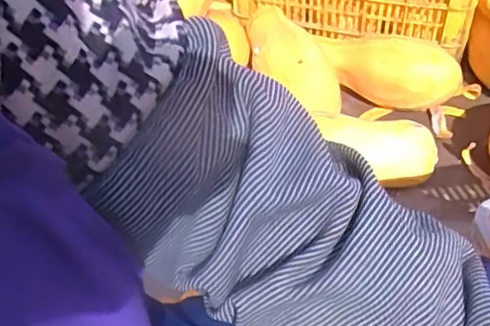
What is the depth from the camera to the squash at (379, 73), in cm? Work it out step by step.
Opposite edges: (336, 73), (462, 73)
Physical span across the view ≈ 24.7 cm
Span in pixels = 462 - 336 = 126 px
Focal length ≈ 550 px
Depth = focal length · physical span / span in pixels = 550 · 24.7 / 126 = 107.8 cm
